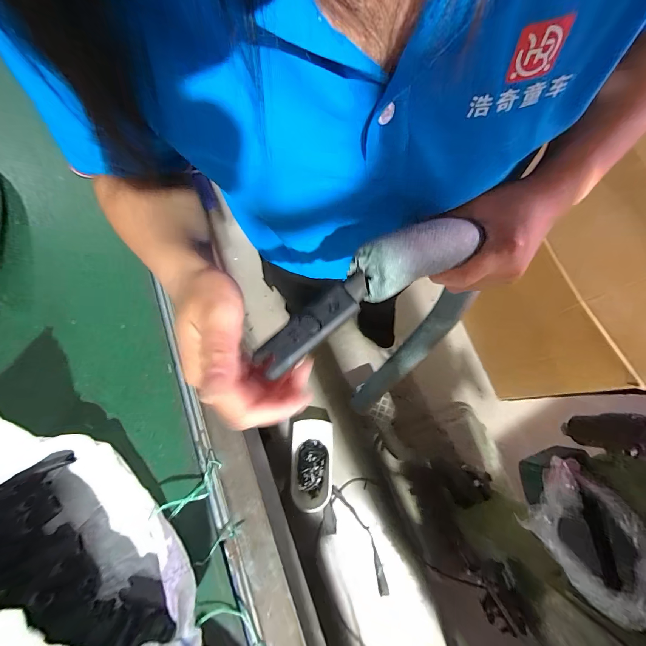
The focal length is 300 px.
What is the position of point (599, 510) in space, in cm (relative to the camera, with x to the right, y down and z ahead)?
(36.3, 24.6, 39.8)

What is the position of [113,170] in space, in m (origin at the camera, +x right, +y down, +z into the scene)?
(-0.181, -0.132, 0.263)

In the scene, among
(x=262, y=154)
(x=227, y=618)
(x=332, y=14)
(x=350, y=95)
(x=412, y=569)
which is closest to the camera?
(x=332, y=14)

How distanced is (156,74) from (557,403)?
5.202 feet

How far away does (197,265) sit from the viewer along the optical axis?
21.9 centimetres

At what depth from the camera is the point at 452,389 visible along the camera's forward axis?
1.246 metres

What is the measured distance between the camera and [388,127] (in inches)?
7.28

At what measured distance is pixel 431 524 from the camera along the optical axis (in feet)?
3.234

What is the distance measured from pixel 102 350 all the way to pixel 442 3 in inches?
21.77

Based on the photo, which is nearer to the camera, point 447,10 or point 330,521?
point 447,10

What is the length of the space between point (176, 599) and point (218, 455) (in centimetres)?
15.3

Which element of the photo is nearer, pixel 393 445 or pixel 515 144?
pixel 515 144

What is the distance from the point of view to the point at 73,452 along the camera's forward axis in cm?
41.4

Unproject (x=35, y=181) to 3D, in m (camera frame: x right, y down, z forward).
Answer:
(-0.574, -0.282, 0.606)

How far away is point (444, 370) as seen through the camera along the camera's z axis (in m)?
1.279

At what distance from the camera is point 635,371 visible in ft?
2.259

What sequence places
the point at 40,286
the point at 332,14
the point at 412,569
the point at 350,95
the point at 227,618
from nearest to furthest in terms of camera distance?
the point at 332,14
the point at 350,95
the point at 227,618
the point at 40,286
the point at 412,569

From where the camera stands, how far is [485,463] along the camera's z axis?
1.067 m

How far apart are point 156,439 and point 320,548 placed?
38.32 inches

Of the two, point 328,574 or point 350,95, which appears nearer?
point 350,95

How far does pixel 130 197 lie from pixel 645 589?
686mm

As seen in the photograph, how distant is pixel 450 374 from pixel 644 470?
928 millimetres

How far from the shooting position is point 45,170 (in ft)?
2.028
